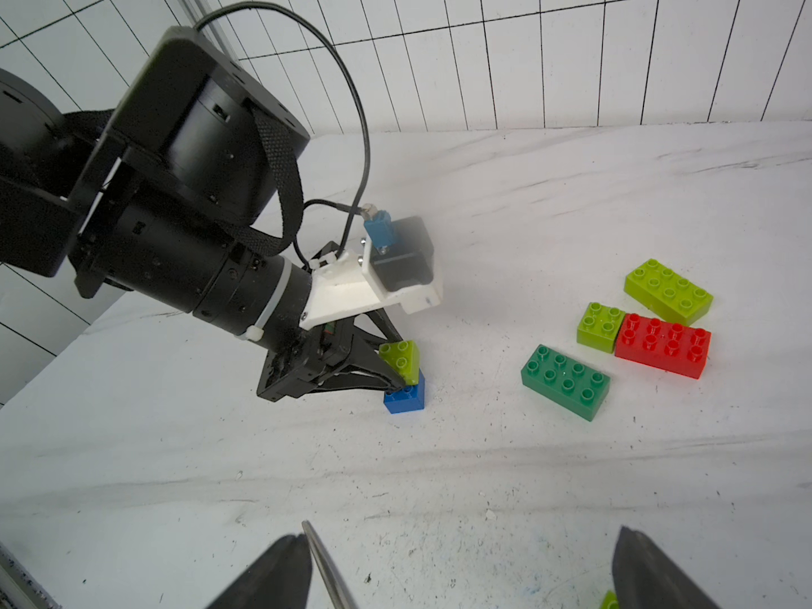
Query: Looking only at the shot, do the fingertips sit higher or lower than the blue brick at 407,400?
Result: lower
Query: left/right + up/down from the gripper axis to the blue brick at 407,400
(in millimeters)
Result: left 47mm, then down 104mm
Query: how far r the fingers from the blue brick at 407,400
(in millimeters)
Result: 239mm
